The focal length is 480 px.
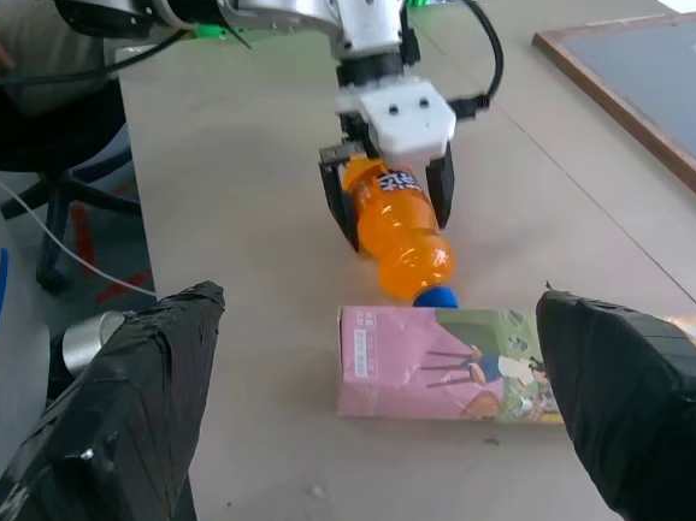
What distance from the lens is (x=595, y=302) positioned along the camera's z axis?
0.087 meters

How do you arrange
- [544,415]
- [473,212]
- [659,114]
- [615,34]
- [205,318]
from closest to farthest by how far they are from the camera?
1. [205,318]
2. [544,415]
3. [473,212]
4. [659,114]
5. [615,34]

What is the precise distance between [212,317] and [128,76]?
52.7 cm

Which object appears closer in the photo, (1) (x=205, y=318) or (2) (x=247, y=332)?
(1) (x=205, y=318)

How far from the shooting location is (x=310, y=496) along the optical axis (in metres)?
0.251

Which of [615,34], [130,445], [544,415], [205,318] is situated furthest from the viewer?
[615,34]

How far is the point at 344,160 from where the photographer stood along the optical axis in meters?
0.316

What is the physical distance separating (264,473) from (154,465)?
21.2 centimetres

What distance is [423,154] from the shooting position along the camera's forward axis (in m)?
0.272

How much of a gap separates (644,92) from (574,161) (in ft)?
0.428

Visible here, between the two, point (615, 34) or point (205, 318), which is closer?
point (205, 318)

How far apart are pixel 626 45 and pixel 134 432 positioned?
65.8 cm

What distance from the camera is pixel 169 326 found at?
7.4 centimetres

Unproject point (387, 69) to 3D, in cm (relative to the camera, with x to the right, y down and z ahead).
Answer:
(2.5, -12.1, 30.4)

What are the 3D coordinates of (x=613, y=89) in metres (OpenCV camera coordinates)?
(0.267, -0.172, 0.488)

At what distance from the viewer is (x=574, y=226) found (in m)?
0.385

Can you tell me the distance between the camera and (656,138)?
0.436 m

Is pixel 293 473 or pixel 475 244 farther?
pixel 475 244

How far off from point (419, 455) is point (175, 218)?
10.15 inches

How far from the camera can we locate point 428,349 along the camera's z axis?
0.252 m

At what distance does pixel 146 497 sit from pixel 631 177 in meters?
0.465

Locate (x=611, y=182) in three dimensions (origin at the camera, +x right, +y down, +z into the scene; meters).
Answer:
(0.228, -0.068, 0.420)

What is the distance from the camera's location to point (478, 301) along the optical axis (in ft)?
1.091
